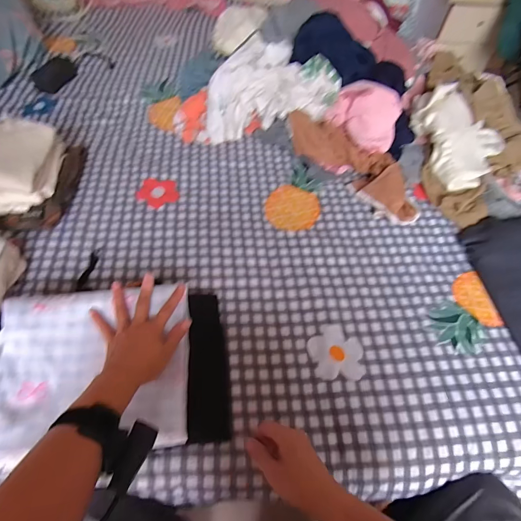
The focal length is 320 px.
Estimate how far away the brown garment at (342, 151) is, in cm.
74.2
